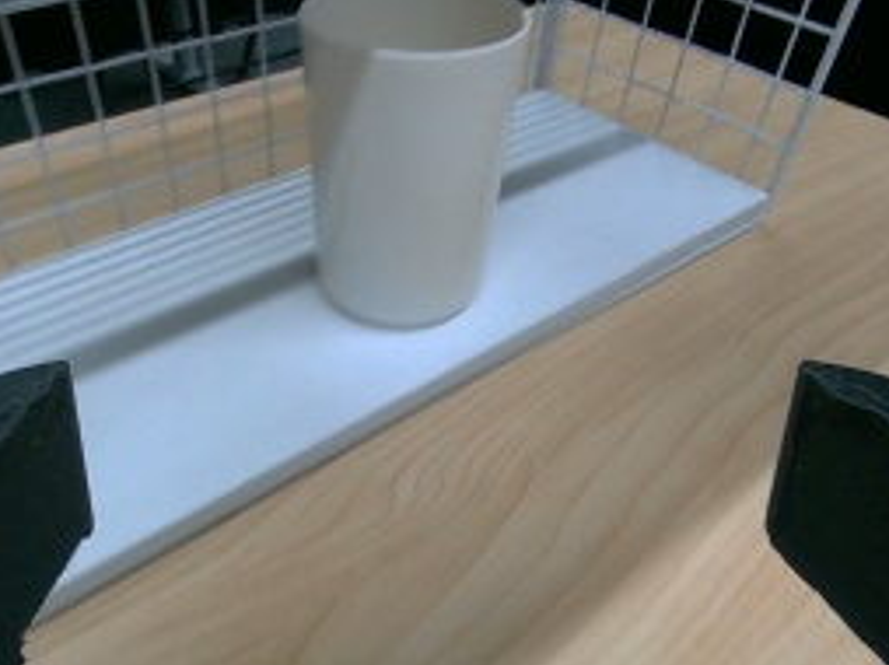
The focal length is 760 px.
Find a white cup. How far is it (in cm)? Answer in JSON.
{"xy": [393, 180], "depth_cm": 23.8}
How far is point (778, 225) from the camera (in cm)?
38.1
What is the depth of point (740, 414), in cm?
28.5
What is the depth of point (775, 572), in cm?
23.7
